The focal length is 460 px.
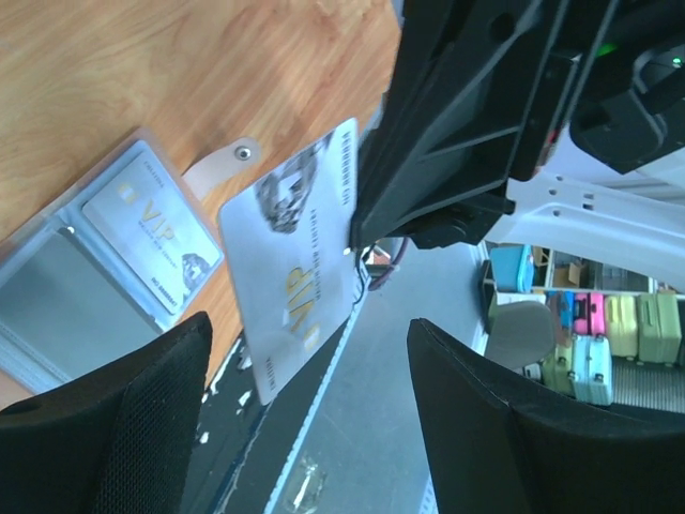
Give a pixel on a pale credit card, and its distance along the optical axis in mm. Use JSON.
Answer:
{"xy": [151, 238], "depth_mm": 264}

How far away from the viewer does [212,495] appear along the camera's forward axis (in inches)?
12.59

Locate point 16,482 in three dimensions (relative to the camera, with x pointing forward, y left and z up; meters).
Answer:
(0.051, 0.038, -0.027)

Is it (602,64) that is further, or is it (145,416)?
(602,64)

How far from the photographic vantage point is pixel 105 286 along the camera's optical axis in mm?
236

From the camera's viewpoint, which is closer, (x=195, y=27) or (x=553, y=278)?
(x=195, y=27)

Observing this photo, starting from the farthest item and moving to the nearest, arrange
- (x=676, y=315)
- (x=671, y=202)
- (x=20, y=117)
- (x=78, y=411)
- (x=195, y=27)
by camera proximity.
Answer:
(x=676, y=315)
(x=671, y=202)
(x=195, y=27)
(x=20, y=117)
(x=78, y=411)

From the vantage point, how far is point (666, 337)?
3.94 metres

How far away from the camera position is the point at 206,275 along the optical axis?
30.1 cm

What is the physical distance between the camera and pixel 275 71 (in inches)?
14.80

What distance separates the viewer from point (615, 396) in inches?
162.01

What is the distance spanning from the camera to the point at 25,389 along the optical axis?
209 millimetres

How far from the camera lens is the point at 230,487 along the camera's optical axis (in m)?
0.33

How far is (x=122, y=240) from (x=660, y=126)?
0.29 meters

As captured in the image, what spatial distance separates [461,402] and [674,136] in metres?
0.24

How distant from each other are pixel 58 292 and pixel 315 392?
0.26 meters

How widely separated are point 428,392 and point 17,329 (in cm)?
18.4

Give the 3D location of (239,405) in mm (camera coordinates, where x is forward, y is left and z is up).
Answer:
(345, 79, -113)
